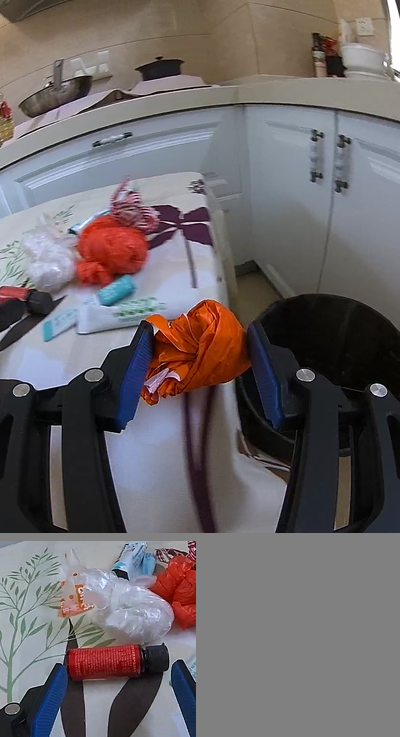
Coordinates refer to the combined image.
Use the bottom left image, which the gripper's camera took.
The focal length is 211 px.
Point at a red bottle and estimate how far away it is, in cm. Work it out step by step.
Pixel: (107, 666)
Edges: (116, 646), (118, 677)
Apparent size = sqrt((118 - 116)^2 + (677 - 646)^2) = 31 px
Real size ≈ 2.1 cm
Depth = focal length * real size / apparent size = 211 * 2.1 / 31 = 14.3 cm
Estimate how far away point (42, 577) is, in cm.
27.1
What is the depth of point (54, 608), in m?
0.218
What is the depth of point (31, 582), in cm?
26.5
